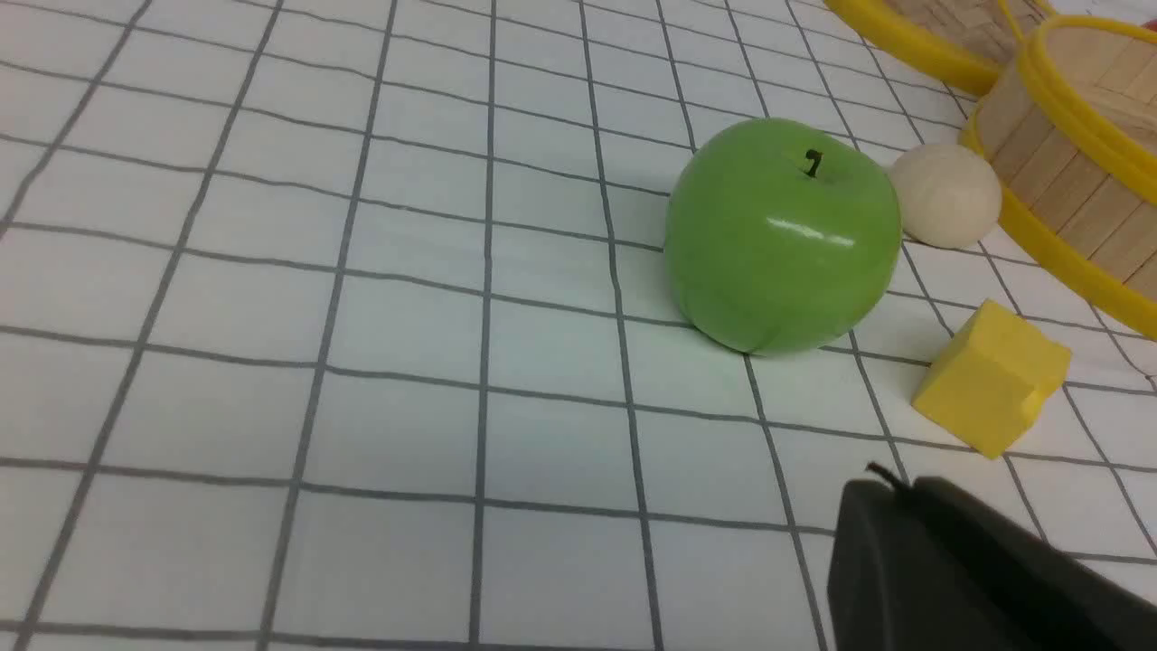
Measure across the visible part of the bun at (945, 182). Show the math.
Actual span ≈ 5.0 cm
Opposite edges: (935, 144), (963, 248)
Span in pixels = √((963 − 935)² + (248 − 144)²) = 108 px
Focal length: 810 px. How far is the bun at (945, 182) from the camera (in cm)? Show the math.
Distance from the camera = focal length × actual span / span in pixels = 810 × 5.0 / 108 = 37.5 cm
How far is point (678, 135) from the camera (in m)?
0.381
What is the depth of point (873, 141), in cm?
43.5
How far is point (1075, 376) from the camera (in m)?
0.346
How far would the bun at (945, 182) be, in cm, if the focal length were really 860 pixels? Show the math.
Distance from the camera = focal length × actual span / span in pixels = 860 × 5.0 / 108 = 39.8 cm
